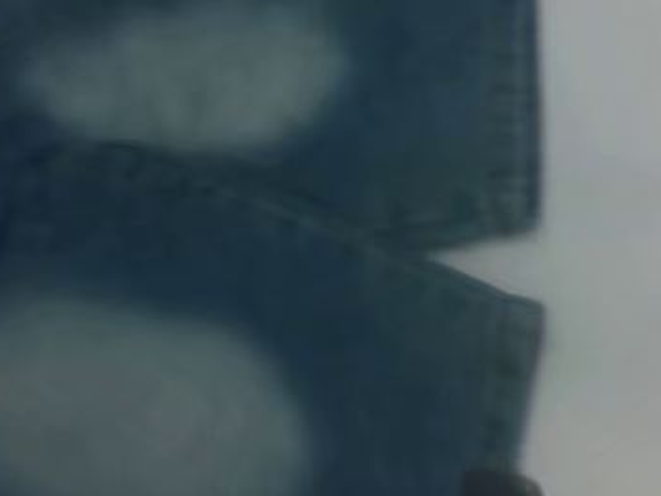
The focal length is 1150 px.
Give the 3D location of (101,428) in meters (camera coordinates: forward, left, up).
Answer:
(0.484, 0.096, -0.076)

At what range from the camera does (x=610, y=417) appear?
0.470 meters

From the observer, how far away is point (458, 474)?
46.0 cm

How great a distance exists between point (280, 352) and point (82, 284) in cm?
9.8

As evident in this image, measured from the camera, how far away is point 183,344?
49.8 cm

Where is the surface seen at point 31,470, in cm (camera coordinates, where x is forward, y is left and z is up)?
(47.9, 12.4, -9.2)

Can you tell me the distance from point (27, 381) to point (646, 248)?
0.900 feet

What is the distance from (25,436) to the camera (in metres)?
0.486

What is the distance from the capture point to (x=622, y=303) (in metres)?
0.495

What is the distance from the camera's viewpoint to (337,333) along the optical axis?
492mm

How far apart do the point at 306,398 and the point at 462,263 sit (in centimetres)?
9.5

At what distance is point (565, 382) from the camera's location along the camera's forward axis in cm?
47.9

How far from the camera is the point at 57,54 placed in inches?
23.62

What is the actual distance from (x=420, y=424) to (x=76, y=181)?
7.86 inches

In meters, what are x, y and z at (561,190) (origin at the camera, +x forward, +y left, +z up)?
(0.528, -0.105, 0.026)

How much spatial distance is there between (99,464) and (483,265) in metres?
0.186

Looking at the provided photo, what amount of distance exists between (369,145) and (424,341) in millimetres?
108

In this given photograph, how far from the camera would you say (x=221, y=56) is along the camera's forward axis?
586 millimetres
